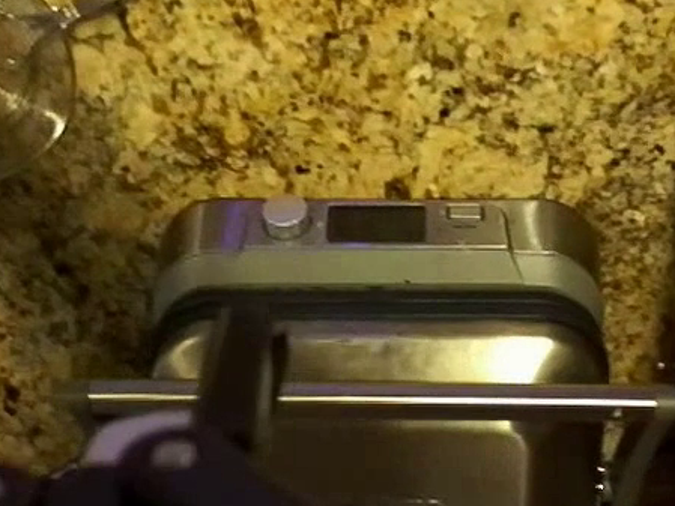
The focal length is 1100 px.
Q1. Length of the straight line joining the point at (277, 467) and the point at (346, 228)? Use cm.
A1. 15.9 centimeters

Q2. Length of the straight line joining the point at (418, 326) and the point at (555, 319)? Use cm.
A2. 8.5 centimeters

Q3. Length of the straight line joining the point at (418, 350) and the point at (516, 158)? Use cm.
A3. 16.1 centimeters

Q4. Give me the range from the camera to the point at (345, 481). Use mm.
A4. 690 millimeters

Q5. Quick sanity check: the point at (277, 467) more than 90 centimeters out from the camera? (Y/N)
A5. N

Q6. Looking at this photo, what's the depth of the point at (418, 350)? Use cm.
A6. 66.4 centimeters

